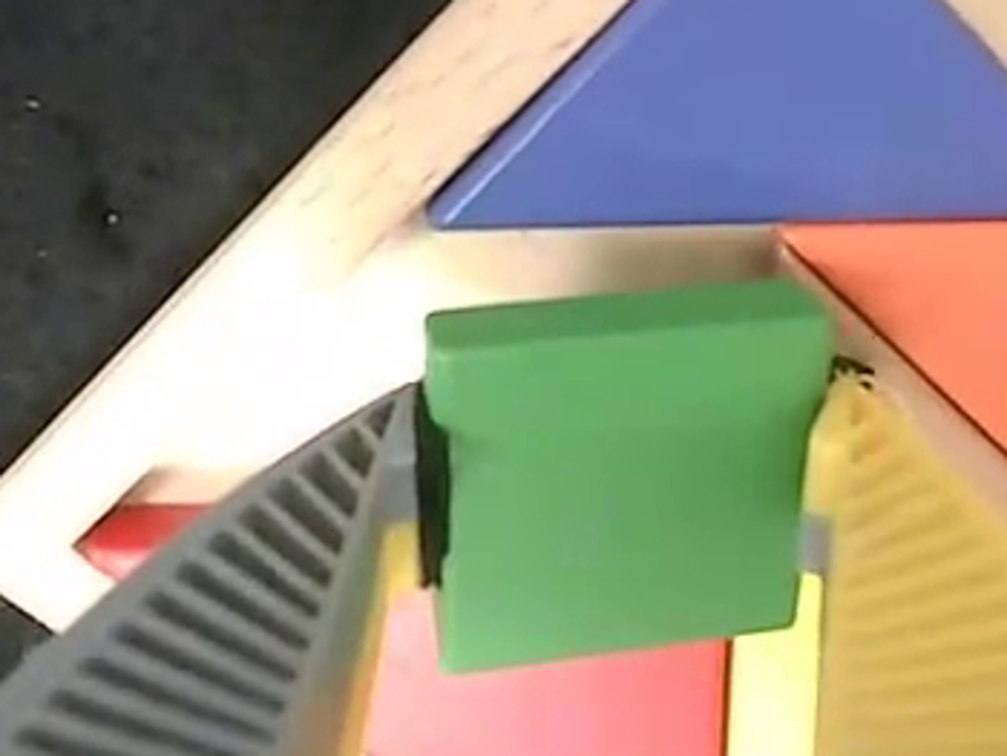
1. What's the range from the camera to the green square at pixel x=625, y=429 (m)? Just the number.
0.117
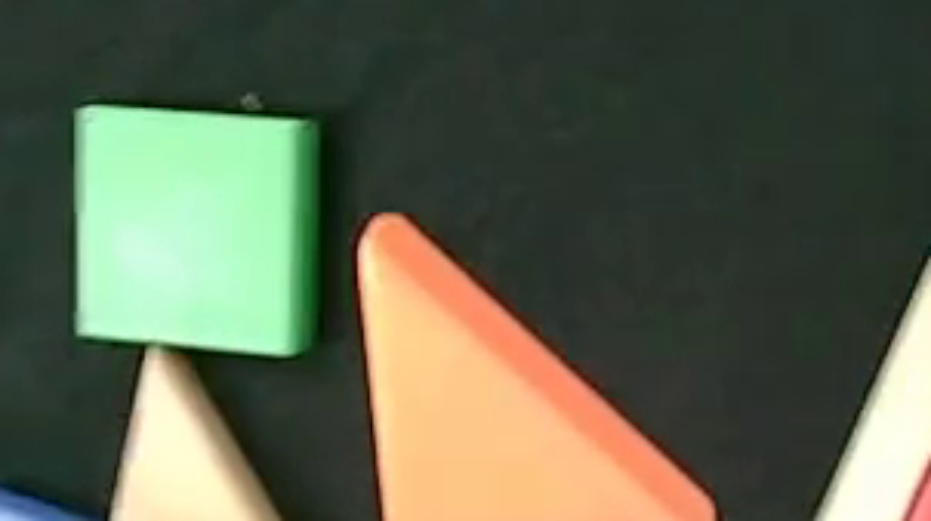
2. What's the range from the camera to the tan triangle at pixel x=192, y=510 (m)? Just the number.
0.228
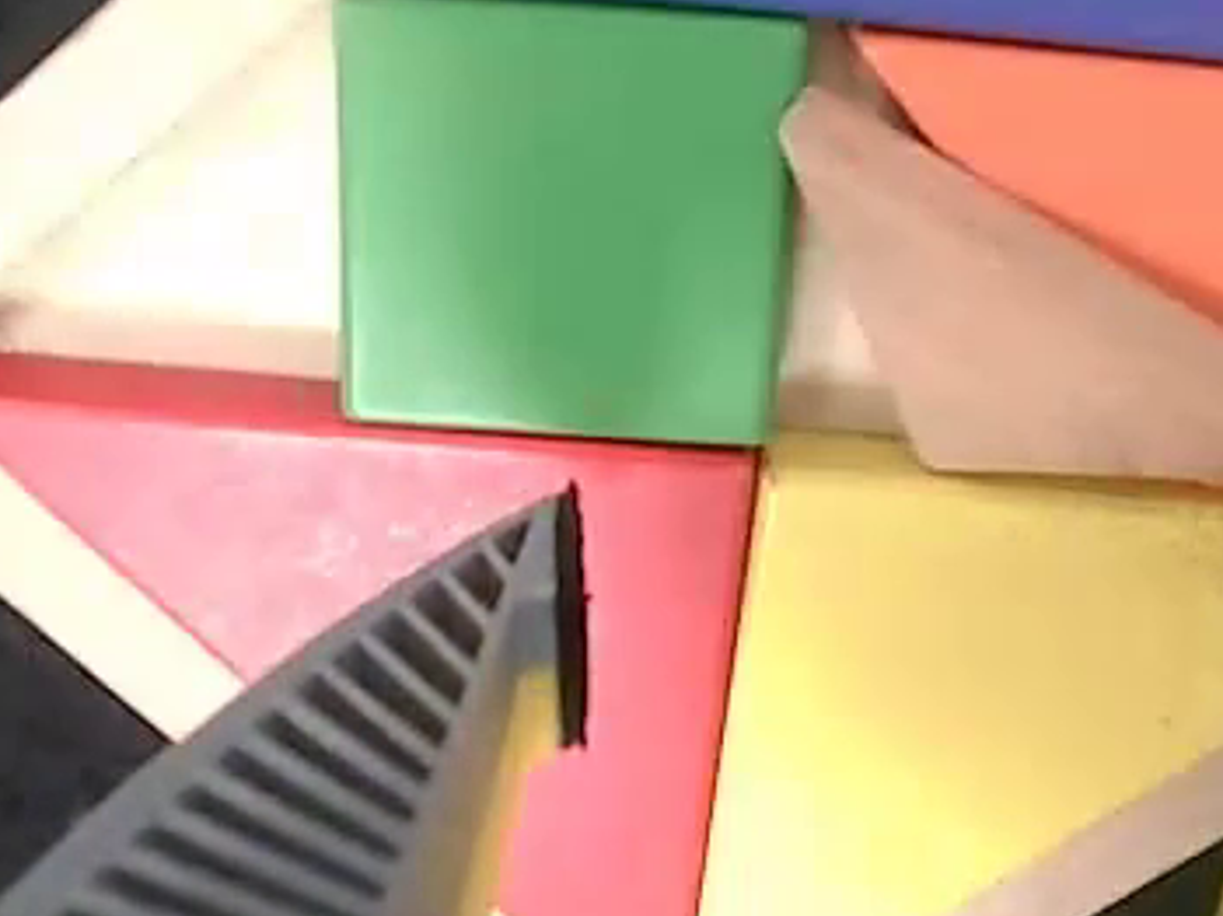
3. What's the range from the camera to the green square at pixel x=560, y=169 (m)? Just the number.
0.121
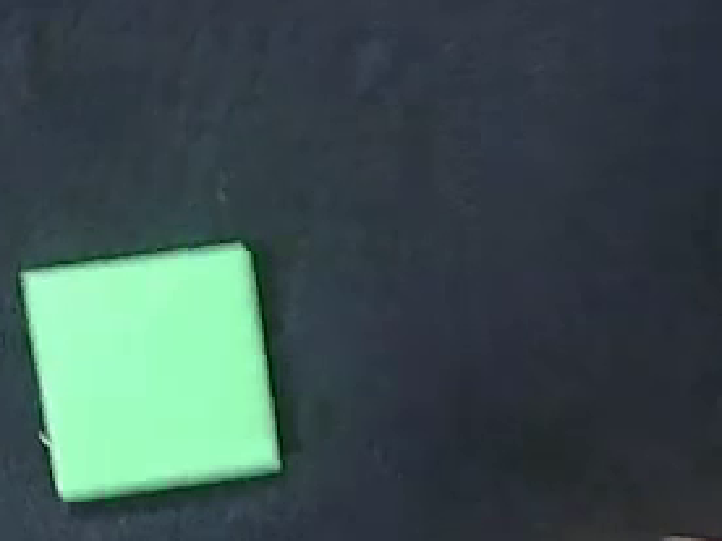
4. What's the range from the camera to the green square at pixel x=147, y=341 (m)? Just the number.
0.178
